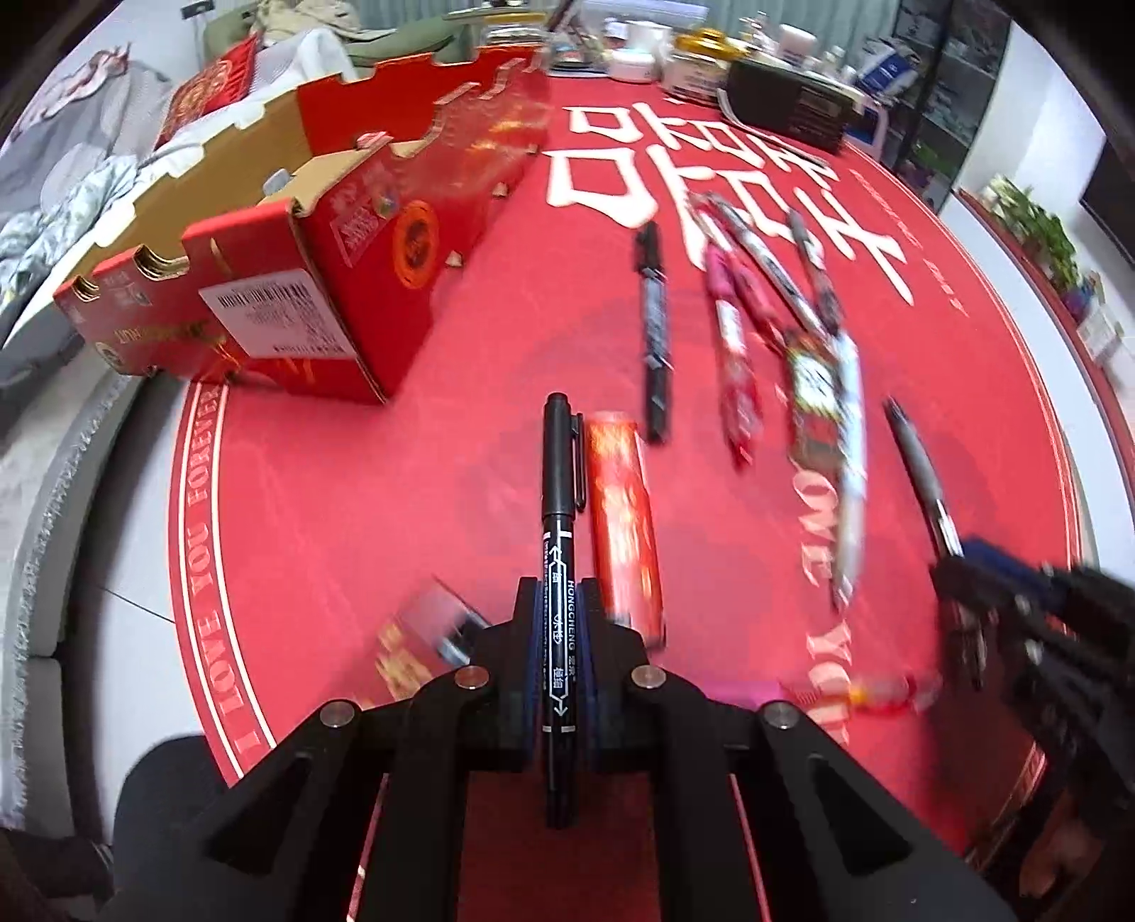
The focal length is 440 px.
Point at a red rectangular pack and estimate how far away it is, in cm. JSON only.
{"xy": [625, 525], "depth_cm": 13.0}
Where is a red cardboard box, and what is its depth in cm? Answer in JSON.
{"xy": [369, 249], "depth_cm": 11.3}
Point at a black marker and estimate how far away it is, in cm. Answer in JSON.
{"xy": [559, 497], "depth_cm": 13.4}
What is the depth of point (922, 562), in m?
0.132
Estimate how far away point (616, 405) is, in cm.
15.9
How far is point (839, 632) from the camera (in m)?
0.122
